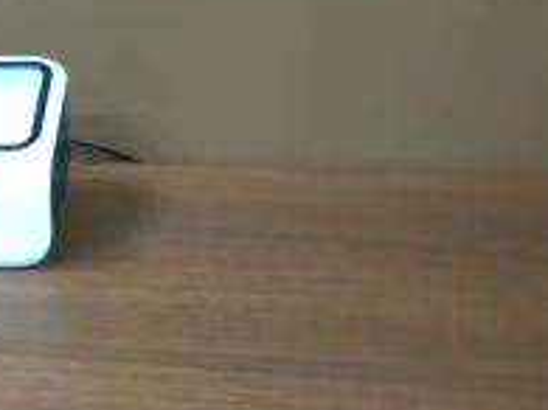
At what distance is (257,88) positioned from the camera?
617 mm

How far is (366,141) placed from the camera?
63.5cm

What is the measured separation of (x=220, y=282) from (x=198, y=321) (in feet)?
0.130

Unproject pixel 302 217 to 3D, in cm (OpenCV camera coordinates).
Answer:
(1.5, 0.8, 56.9)

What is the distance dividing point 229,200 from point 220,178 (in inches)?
1.38

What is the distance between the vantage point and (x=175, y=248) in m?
0.532

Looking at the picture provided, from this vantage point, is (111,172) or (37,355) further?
(111,172)

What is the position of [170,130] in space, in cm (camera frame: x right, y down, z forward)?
(-7.4, -5.2, 63.1)

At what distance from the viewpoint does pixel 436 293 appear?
1.627 ft

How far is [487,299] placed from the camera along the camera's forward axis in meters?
0.492

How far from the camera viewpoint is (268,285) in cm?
49.9

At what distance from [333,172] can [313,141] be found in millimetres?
26

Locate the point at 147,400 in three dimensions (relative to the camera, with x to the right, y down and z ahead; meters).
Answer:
(-0.058, 0.088, 0.406)

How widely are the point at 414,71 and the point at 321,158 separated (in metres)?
0.086

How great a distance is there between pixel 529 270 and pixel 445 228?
0.061m

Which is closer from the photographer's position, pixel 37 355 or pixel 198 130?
pixel 37 355

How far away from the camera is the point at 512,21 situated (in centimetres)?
59.6

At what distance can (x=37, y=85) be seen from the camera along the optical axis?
537mm

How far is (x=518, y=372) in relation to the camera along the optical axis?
0.437 m

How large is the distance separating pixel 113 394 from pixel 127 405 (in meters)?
0.011
